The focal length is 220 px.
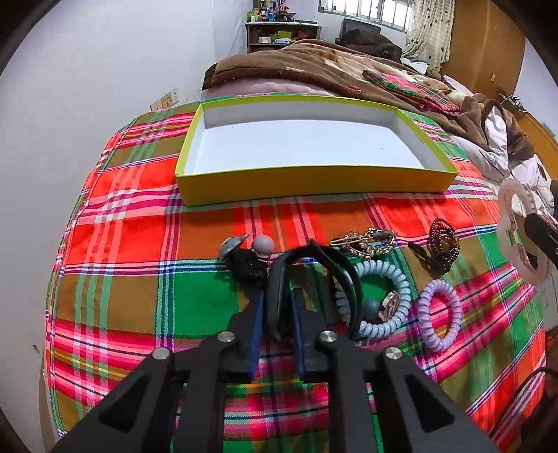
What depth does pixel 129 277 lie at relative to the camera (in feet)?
0.428

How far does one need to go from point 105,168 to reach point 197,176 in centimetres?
17.9

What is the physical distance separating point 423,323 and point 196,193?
0.607ft

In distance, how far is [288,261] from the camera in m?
0.128

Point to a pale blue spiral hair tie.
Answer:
[384, 296]

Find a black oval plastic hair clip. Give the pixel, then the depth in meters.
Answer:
(316,279), 0.137 meters

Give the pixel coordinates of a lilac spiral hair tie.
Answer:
(441, 315)

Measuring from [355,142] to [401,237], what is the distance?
0.435 ft

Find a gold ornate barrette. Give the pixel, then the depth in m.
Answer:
(364, 240), 0.145 m

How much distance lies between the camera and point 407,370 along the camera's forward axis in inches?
2.13

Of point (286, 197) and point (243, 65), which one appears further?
point (243, 65)

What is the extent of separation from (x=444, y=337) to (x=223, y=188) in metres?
0.199

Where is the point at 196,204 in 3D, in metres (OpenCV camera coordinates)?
(-0.063, -0.029, 0.163)

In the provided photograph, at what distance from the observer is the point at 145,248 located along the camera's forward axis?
0.143 meters

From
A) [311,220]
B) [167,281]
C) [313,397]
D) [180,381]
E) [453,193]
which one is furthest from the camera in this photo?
[453,193]

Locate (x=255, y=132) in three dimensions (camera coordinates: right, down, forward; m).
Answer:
(-0.024, -0.125, 0.227)

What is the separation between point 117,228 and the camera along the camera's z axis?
15.1 cm

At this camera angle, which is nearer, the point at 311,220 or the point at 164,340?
the point at 164,340

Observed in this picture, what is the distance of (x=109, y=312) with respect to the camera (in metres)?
0.115

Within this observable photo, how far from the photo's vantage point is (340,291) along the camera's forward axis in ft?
0.408

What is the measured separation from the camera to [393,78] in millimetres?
574

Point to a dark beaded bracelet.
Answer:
(444, 246)
